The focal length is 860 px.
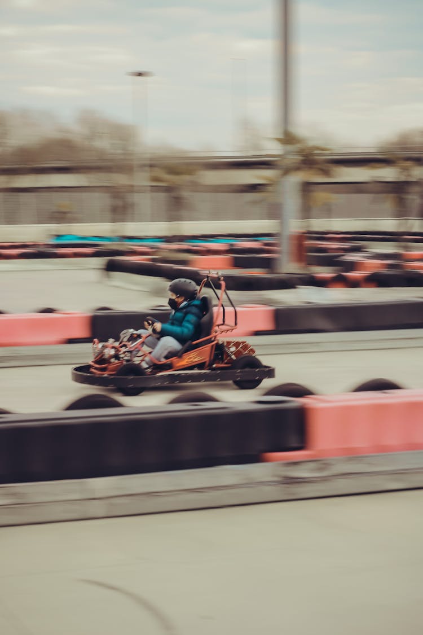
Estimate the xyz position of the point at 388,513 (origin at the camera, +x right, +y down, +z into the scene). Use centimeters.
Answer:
(77, 86, 378)

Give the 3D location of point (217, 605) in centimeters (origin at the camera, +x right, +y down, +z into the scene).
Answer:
(2, 95, 283)

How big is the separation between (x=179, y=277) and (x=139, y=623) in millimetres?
11540

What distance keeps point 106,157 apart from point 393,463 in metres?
53.9

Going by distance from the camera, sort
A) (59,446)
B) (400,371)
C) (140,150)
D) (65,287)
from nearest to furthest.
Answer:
1. (59,446)
2. (400,371)
3. (65,287)
4. (140,150)

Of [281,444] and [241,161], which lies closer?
[281,444]

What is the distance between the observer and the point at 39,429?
148 inches

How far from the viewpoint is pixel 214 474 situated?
387 centimetres

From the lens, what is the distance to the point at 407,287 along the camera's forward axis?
15.1m

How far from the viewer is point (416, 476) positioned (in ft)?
13.6

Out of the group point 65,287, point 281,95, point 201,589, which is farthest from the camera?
point 65,287

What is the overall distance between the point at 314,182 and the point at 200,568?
44.9 metres

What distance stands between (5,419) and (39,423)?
17 cm

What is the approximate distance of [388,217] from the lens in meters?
51.8

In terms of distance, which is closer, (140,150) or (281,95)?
(281,95)

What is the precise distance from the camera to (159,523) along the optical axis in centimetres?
363

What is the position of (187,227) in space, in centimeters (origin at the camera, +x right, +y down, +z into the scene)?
(-115, -431, 4150)

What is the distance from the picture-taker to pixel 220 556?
3258 millimetres

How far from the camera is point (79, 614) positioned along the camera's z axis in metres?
2.76

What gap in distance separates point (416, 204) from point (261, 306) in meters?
32.1

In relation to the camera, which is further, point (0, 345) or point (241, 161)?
point (241, 161)

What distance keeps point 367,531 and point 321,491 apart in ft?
1.57

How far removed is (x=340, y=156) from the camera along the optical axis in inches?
2099
